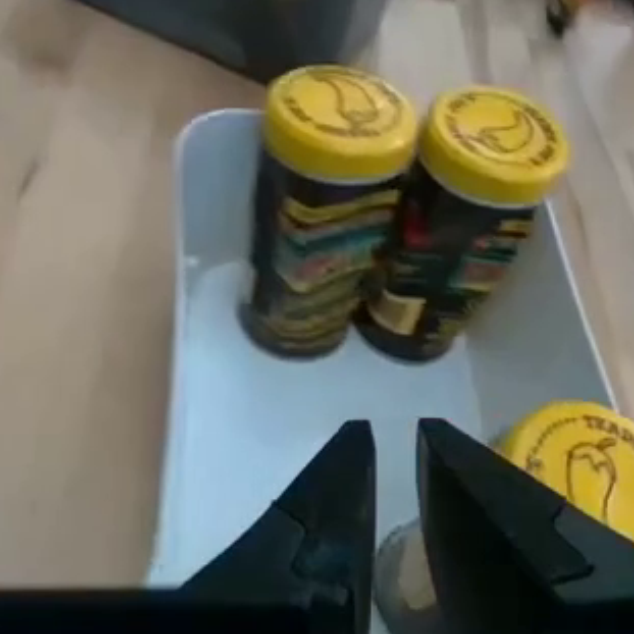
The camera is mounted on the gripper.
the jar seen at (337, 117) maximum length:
11.2 cm.
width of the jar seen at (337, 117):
4.8 cm.
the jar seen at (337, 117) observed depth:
20.2 cm.
